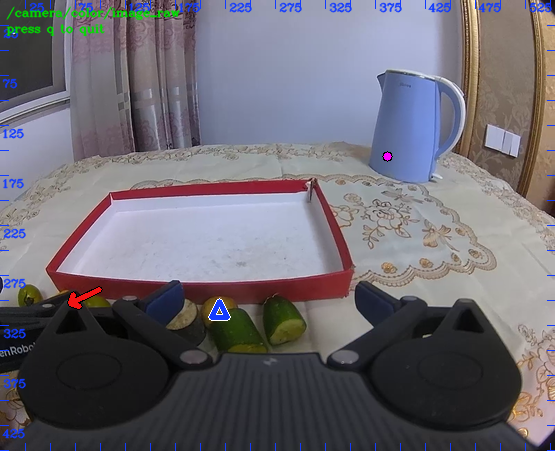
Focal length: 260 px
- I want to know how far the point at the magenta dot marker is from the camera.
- 49.1cm.
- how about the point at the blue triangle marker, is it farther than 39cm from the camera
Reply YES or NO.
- NO.
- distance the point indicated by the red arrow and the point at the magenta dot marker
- 55.4cm.
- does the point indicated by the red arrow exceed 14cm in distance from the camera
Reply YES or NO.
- NO.
